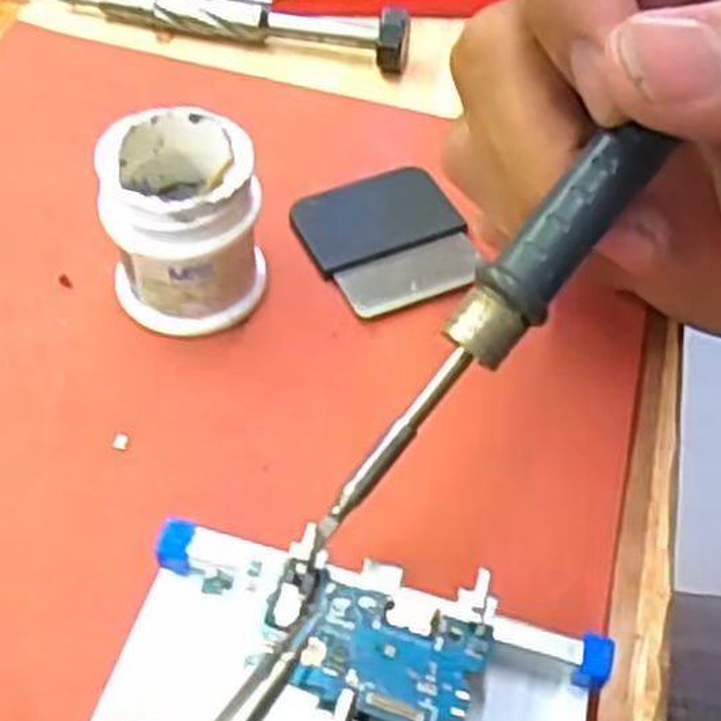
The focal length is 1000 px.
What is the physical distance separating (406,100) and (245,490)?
139 millimetres

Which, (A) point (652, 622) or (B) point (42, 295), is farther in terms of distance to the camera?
(B) point (42, 295)

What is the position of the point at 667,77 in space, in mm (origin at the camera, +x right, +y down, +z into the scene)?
(46, -42, 147)

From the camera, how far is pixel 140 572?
190 millimetres

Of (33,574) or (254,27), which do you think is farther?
(254,27)

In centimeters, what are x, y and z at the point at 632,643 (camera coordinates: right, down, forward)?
(5.3, 5.5, 19.7)

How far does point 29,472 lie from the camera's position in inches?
8.09

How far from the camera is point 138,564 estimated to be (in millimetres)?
191

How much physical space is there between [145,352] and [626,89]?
0.124 m

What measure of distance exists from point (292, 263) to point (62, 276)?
0.054m

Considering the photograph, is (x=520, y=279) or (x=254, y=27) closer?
(x=520, y=279)

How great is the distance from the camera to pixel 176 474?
20.6cm

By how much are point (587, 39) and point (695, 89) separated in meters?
0.020

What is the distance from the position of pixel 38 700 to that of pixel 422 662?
0.220ft

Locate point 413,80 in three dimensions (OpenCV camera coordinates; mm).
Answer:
(16, -84, 296)

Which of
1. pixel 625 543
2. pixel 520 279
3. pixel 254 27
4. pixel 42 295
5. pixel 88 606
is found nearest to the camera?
pixel 520 279

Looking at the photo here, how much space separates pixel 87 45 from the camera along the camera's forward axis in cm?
29.2

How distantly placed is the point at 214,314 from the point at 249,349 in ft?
0.037

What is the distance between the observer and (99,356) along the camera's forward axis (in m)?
0.224

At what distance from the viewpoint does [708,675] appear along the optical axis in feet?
1.044

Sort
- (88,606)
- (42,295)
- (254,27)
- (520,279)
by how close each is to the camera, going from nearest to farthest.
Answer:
(520,279) < (88,606) < (42,295) < (254,27)

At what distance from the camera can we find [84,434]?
211mm

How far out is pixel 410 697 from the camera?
0.165 meters
